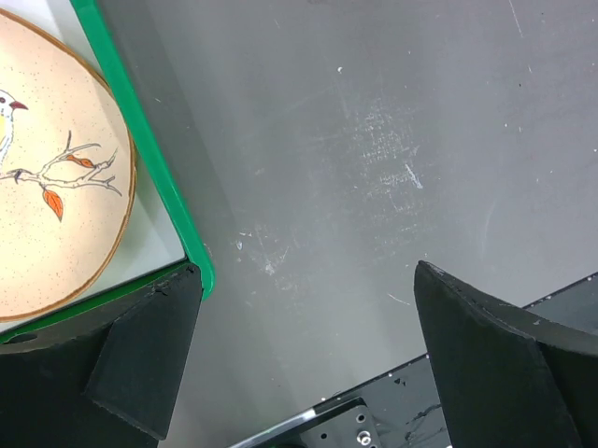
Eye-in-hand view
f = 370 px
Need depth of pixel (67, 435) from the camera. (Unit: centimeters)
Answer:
about 7.2 centimeters
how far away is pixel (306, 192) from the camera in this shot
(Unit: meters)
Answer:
about 0.311 meters
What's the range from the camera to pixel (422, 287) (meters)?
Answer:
about 0.138 meters
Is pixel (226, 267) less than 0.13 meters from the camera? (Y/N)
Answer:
N
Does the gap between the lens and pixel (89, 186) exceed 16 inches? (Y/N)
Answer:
N
